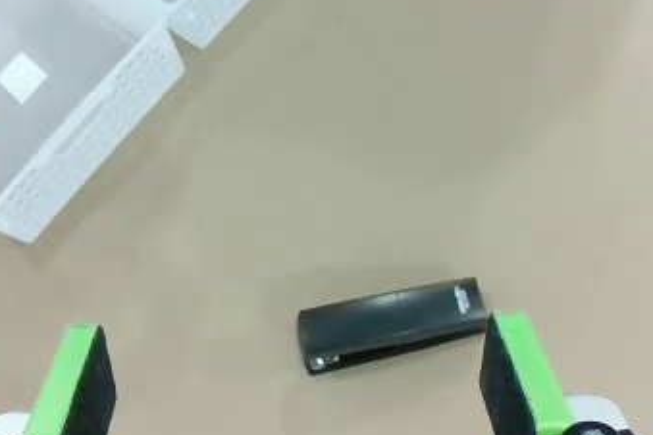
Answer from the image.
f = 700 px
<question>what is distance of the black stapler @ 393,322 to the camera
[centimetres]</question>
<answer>about 40.3 centimeters</answer>
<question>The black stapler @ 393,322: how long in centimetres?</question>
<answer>about 11.4 centimeters</answer>
